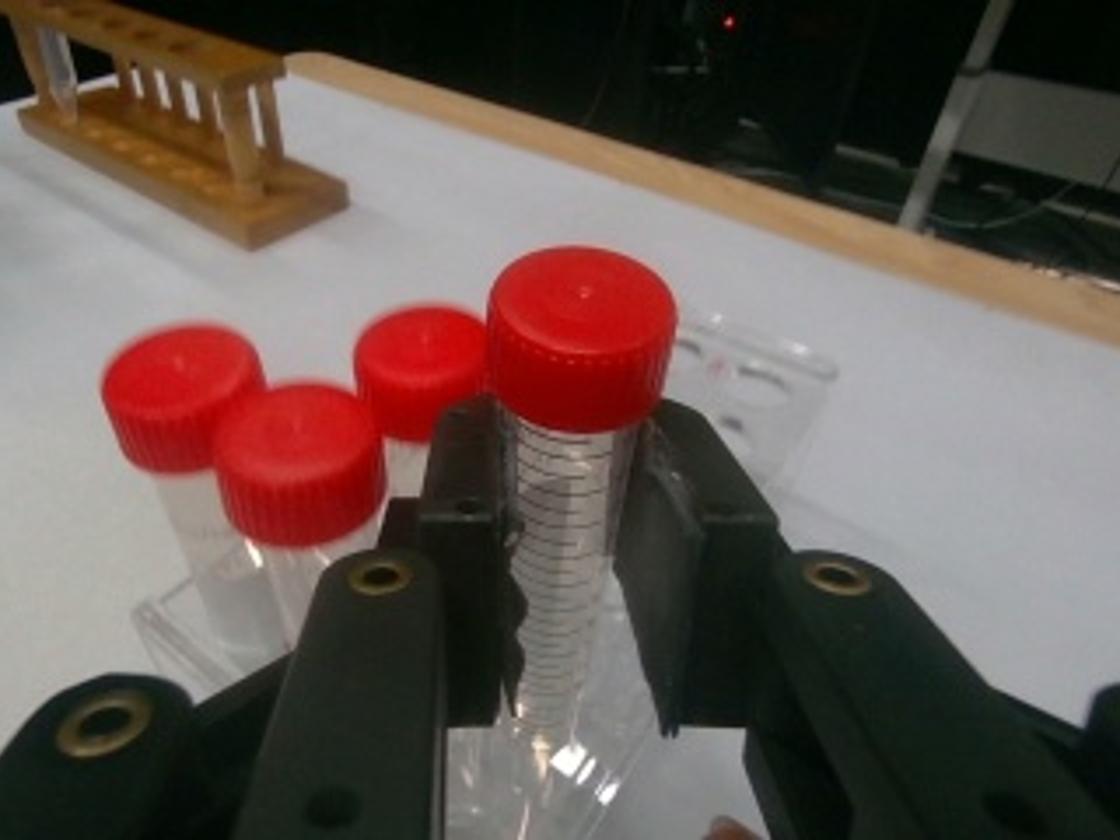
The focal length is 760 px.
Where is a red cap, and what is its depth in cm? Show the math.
Location: (579, 334)
Opposite edges: (582, 246), (582, 432)
Apparent size = 432 - 246 = 186 px
Physical size: about 1.8 cm
Depth = focal length * physical size / apparent size = 760 * 1.8 / 186 = 7.4 cm
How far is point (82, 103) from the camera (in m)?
0.495
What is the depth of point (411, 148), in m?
0.479
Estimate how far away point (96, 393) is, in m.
0.294
